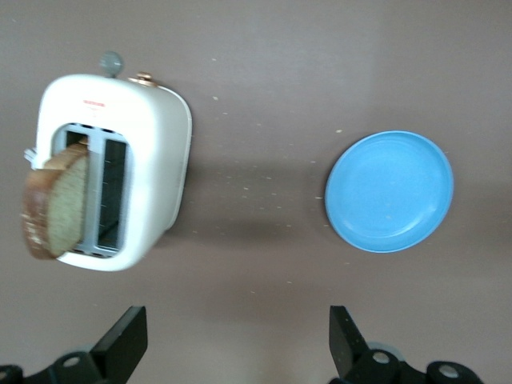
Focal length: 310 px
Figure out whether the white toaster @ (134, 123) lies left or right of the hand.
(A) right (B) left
B
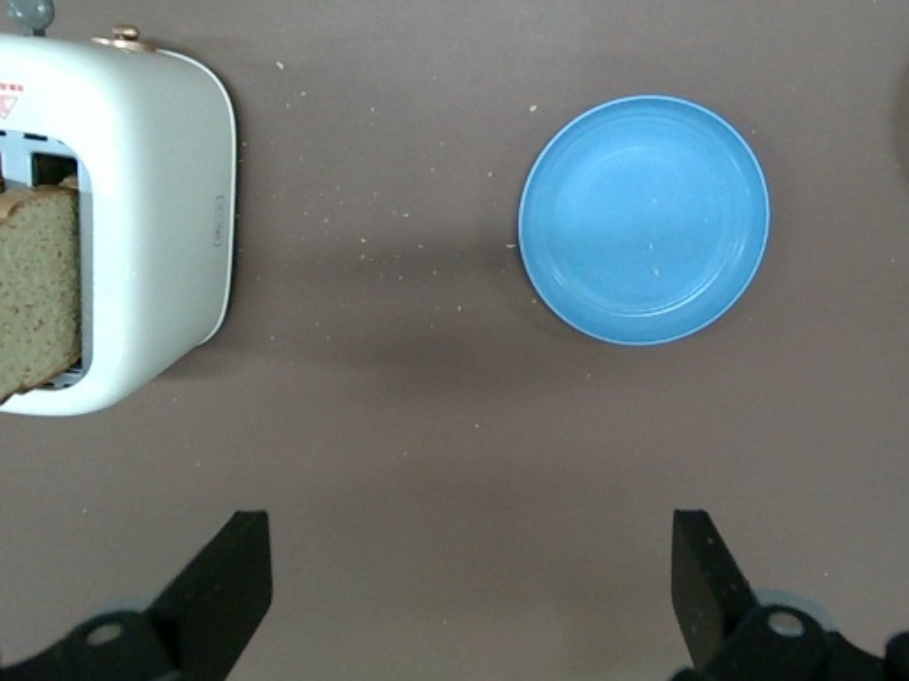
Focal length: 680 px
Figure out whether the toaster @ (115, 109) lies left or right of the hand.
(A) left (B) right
A
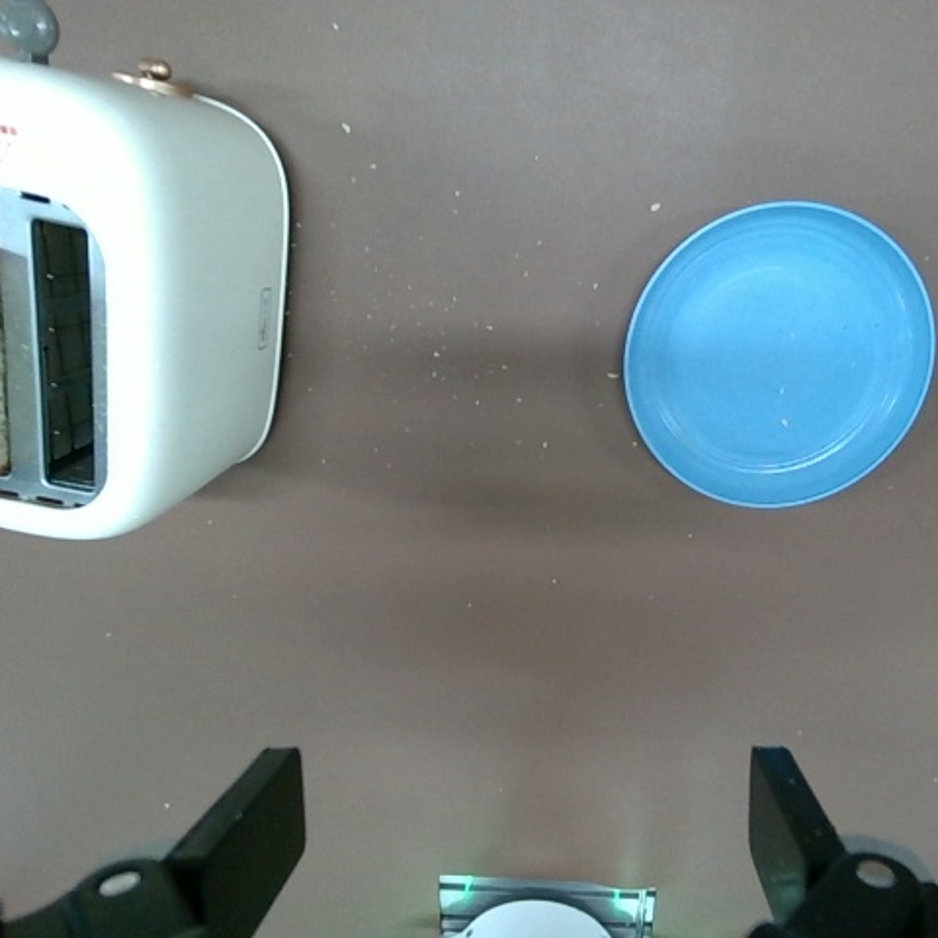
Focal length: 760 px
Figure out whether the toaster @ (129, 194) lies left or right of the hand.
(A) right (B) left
B
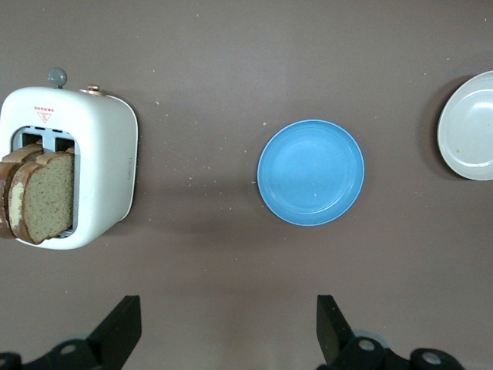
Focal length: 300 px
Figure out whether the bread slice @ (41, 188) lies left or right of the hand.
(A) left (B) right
A
